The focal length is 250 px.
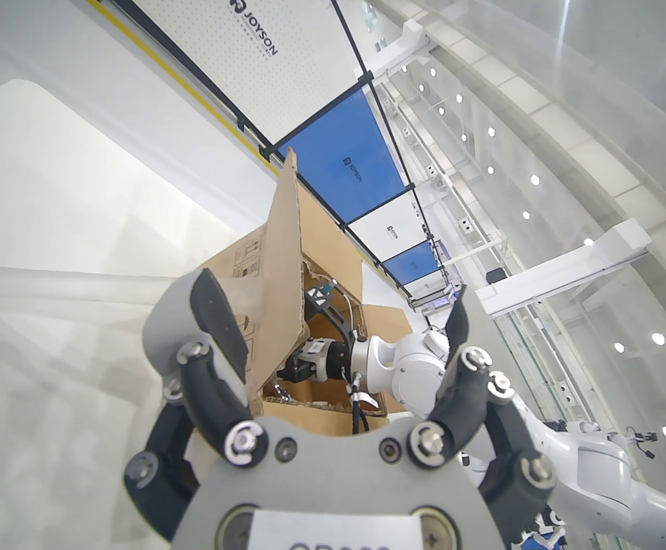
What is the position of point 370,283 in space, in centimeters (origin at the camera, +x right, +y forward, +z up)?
(47.4, 380.6, -12.1)

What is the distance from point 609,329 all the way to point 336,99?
364.75 inches

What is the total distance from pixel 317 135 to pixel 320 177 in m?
0.471

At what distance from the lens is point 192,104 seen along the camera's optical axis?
1640mm

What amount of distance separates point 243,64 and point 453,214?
746.5 centimetres

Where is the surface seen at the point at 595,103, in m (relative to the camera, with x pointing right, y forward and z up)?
(5.895, 5.038, 3.962)

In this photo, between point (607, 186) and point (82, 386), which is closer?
point (82, 386)

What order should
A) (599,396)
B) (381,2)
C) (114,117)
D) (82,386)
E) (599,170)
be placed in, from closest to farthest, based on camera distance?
(82,386) → (114,117) → (599,170) → (599,396) → (381,2)

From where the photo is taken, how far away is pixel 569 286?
5798 mm

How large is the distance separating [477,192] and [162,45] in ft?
28.377

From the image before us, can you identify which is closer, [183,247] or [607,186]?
[183,247]

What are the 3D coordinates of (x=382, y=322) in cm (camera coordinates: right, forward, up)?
(9.6, 55.7, -10.6)

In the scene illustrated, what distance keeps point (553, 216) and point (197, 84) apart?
27.869ft

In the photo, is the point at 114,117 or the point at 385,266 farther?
the point at 385,266

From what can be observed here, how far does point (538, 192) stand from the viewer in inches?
268.39

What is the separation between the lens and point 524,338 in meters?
7.454

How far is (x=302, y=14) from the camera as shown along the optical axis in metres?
1.554

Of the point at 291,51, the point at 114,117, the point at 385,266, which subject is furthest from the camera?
the point at 385,266

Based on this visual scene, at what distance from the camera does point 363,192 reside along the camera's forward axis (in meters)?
3.008

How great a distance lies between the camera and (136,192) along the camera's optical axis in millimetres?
366

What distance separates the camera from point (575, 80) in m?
5.131

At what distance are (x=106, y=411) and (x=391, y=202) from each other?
3.299 m

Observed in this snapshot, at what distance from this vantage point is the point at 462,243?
301.07 inches
